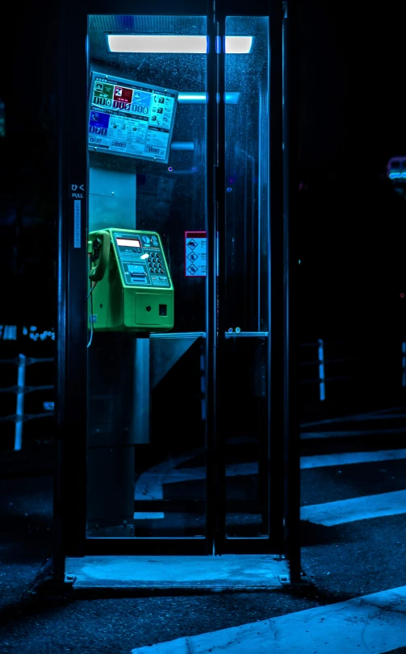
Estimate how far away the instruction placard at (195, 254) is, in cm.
471.9
